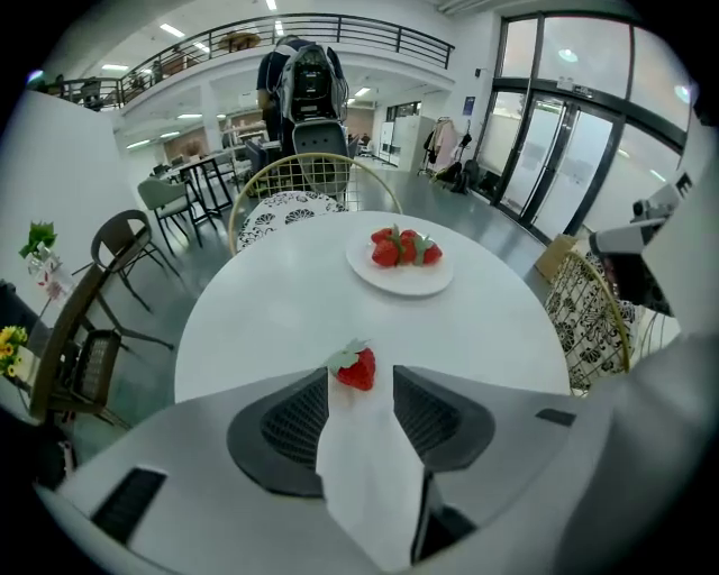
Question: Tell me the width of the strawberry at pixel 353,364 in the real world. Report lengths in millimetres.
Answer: 30 millimetres or so.

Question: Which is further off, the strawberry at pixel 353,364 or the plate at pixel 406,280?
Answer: The plate is farther.

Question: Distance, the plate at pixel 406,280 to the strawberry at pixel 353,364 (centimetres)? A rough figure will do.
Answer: They're about 13 centimetres apart.

